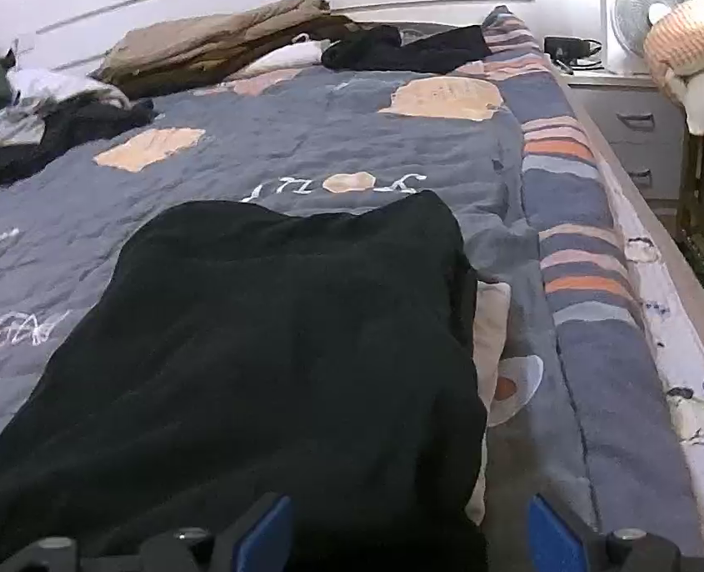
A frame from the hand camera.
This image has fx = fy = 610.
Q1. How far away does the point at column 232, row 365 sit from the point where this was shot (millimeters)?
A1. approximately 269 mm

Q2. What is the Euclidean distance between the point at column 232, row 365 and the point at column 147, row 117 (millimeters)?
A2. approximately 1173 mm

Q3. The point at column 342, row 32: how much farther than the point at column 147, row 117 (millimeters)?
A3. approximately 316 mm

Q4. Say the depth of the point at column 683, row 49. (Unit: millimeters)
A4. approximately 1084 mm

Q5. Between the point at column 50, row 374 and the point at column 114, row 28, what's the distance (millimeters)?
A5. approximately 1946 mm

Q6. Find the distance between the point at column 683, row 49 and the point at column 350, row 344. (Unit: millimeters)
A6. approximately 1179 mm

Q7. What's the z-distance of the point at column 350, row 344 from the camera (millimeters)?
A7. approximately 267 mm

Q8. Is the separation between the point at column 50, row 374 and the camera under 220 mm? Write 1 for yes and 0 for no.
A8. 0

